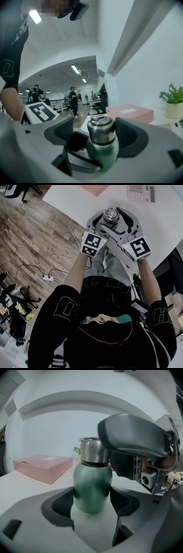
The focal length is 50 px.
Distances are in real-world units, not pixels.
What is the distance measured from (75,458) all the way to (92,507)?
52.8 centimetres

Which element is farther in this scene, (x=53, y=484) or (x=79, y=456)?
(x=79, y=456)

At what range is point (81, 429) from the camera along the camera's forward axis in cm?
50.7

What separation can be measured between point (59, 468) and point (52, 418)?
66.0 centimetres

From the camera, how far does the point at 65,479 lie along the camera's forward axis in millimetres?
198

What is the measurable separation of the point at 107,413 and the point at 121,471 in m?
0.71

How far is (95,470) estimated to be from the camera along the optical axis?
6.5 cm

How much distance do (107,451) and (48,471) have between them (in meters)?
0.18

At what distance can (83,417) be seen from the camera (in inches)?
18.91

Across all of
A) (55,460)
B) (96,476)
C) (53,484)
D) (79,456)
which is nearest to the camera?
(96,476)

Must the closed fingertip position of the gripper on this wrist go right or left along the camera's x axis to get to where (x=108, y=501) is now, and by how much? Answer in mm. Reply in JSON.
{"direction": "right", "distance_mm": 36}

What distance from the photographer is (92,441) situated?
2.49 inches

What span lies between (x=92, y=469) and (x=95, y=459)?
0.043ft

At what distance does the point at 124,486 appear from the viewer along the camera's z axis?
17.9cm

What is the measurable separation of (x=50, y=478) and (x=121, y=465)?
0.21m

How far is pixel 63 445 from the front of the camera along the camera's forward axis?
1.710 ft

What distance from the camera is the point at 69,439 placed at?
1.690 feet

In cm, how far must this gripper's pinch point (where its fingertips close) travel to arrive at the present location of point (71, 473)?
18.3

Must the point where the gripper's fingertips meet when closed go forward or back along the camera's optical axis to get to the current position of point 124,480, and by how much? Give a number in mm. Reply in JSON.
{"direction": "forward", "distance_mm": 116}

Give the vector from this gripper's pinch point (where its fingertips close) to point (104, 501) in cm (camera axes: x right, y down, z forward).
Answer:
(1.5, 1.3, -3.3)

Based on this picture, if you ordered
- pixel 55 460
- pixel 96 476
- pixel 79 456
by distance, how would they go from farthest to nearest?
pixel 79 456, pixel 55 460, pixel 96 476

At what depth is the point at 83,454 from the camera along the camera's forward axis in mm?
72

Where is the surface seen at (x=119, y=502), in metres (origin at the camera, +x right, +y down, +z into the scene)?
(0.036, 0.053, 0.056)

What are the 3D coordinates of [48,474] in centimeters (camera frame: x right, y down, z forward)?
(-13.9, 4.1, 14.2)

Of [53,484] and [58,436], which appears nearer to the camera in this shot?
[53,484]

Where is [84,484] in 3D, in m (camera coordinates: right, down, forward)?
(-0.008, 0.029, 0.066)

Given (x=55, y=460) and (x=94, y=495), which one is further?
(x=55, y=460)
